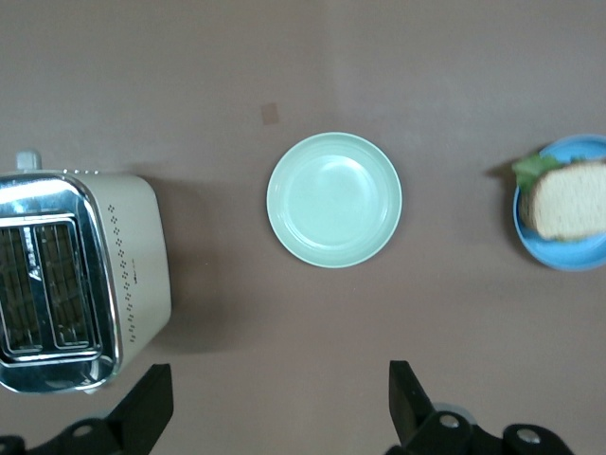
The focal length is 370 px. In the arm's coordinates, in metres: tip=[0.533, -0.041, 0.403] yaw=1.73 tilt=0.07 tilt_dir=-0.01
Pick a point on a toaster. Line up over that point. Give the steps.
Toaster: pixel (85, 286)
Where the gripper would land: (302, 232)
Offset right in the picture ≈ -0.235 m
Offset up in the picture ≈ -0.030 m
Picture right, in the arm's axes = (cos(yaw), sin(yaw)) = (cos(1.73), sin(1.73)) = (-0.159, 0.987)
Picture up, in the arm's axes = (-sin(yaw), cos(yaw)) = (-0.987, -0.159)
Move = offset right · picture right + offset up · picture up = -0.235 · (-0.159, 0.987) + (-0.030) · (-0.987, -0.159) = (0.067, -0.227) m
New position = tip + move = (0.533, -0.041) + (0.067, -0.227) = (0.600, -0.268) m
Distance to move = √(0.067² + (-0.227)²) = 0.237 m
Lined up before moving (within 0.02 m)? 0.237 ≥ 0.02, so no
